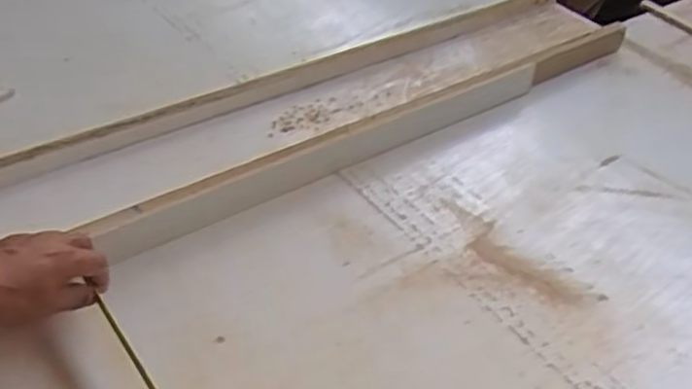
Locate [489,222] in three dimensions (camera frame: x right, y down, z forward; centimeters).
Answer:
(15.8, 3.0, 76.8)

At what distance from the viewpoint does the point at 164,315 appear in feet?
2.050

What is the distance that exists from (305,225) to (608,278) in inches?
12.48

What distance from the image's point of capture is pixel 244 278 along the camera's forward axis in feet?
2.198

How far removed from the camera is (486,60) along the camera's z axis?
1008 mm

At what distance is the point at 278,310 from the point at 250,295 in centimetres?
3.2

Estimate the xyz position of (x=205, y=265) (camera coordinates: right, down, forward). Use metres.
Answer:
(-0.135, 0.069, 0.674)

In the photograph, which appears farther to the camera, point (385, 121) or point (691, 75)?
point (691, 75)

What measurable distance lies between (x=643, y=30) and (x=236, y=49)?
27.43 inches

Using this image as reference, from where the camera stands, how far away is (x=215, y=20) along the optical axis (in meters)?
1.069

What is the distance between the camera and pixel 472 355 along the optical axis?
63.0 centimetres

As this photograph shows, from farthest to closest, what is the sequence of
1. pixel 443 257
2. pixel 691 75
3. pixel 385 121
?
pixel 691 75 → pixel 385 121 → pixel 443 257

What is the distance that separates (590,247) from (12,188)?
0.606m

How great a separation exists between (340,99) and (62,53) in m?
0.394

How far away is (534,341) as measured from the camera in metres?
0.648

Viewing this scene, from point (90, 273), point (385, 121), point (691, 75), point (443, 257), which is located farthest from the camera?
point (691, 75)

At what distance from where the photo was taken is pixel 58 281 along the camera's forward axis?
0.536 m

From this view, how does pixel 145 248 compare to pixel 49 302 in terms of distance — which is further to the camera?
pixel 145 248

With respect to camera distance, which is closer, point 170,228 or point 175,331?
point 175,331

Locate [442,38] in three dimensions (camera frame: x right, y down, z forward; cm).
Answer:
(14.2, -22.9, 102.5)

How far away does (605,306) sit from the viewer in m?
0.689

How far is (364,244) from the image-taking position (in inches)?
28.44

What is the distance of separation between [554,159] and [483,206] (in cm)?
14.3
